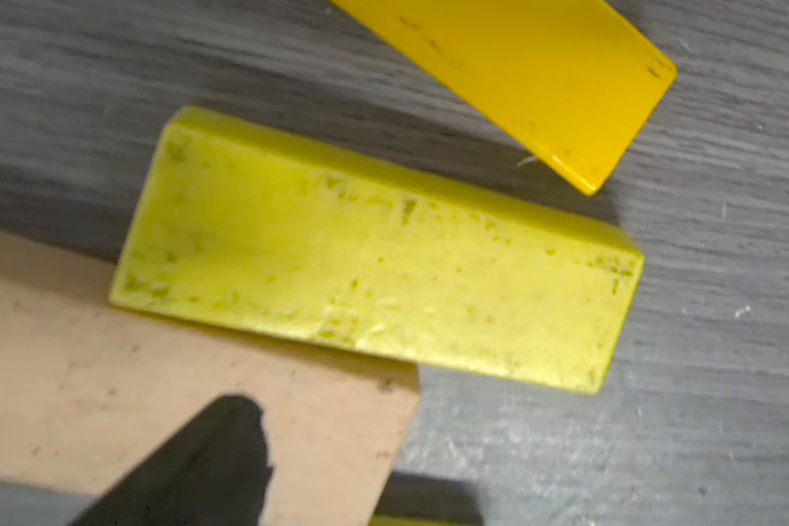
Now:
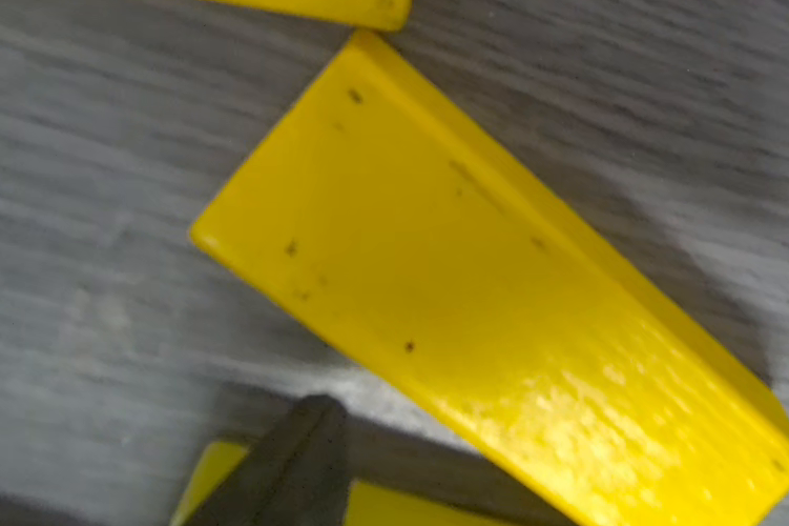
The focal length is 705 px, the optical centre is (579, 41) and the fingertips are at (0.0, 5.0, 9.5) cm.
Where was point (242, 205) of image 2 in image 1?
out of view
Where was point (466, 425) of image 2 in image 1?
[401, 34]
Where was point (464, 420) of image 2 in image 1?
[399, 30]
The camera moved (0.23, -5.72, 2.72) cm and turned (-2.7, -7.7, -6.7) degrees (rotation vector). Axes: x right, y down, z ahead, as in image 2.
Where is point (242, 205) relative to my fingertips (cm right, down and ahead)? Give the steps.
Match in image 1: out of view, so can't triangulate
Estimated depth ≈ 8.3 cm
Right of the camera = (x − centre x) × depth / focal length = (242 − 579) × 8.3 / 705 = -4.0 cm
Down from the camera = (y − centre y) × depth / focal length = (205 − 41) × 8.3 / 705 = 1.9 cm
Offset = (right, down, depth) − fingertips = (-4.0, 1.9, 8.3) − (0.0, 5.0, 9.5) = (-4.0, -3.1, -1.2) cm
Would closing now pinch that exact spot? no
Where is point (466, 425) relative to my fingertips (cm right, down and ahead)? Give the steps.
Match in image 1: (401, 34)
Lens distortion: small
With the camera's turn undone = (401, 34) rotated by (2.7, 7.7, 6.7) degrees = (502, -13)
Shift in y = -13 − 425 = -438 px
Pixels from centre = -13 − 41 = -54 px
Depth = (focal length × move down − pixels from centre × move ahead) / shift = (705 × (-5.72) − (-54) × 2.72) / (-438) = (-4032.6 − (-146.88)) / (-438) = -3885.72 / (-438) = 8.9 cm
Right of the camera ≈ -1.4 cm
Down from the camera ≈ 4.5 cm
Offset = (right, down, depth) − fingertips = (-1.4, 4.5, 8.9) − (0.0, 5.0, 9.5) = (-1.4, -0.5, -0.6) cm
Would closing now pinch that exact spot? yes
